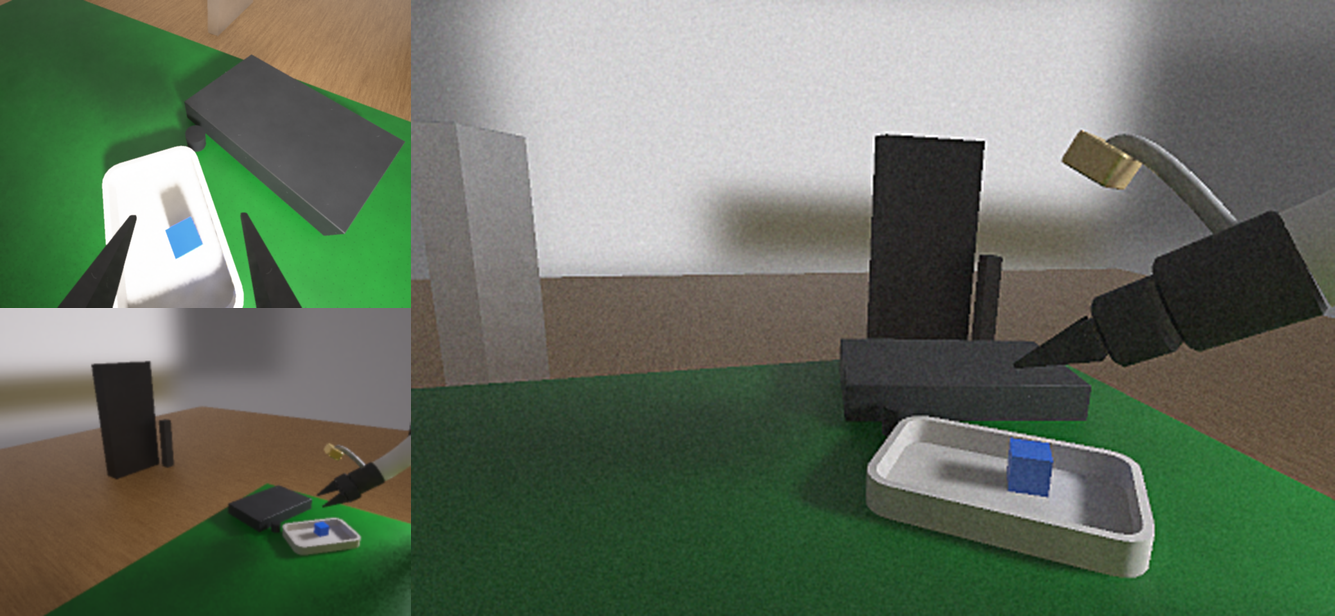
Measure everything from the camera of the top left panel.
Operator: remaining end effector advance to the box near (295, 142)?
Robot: 11 cm
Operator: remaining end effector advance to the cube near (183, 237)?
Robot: 3 cm
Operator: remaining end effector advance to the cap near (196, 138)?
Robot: 13 cm
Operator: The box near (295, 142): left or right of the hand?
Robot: Right
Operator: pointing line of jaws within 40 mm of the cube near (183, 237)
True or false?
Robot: False
